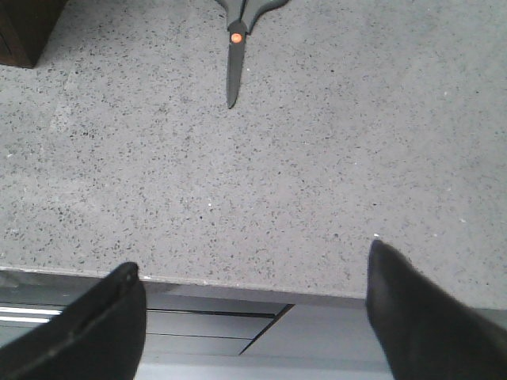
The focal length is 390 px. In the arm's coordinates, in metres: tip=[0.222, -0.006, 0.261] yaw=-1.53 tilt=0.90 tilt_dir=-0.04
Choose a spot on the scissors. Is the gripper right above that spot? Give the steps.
Scissors: at (243, 23)
Where the gripper would land: (235, 354)
Offset right in the picture ≈ 0.004 m
Offset up in the picture ≈ 0.300 m
Picture right, in the arm's axes = (cos(yaw), sin(yaw)) = (cos(-1.53), sin(-1.53)) = (0.041, -0.999)
Picture up, in the arm's axes = (-sin(yaw), cos(yaw)) = (0.999, 0.041)
Move = offset right × picture right + offset up × picture up = 0.004 × (0.041, -0.999) + 0.300 × (0.999, 0.041) = (0.300, 0.008) m
Target = tip + move = (0.222, -0.006) + (0.300, 0.008) = (0.522, 0.002) m
Distance to move = √(0.300² + 0.008²) = 0.300 m
Lined up (within 0.02 m)? 0.300 ≥ 0.02, so no
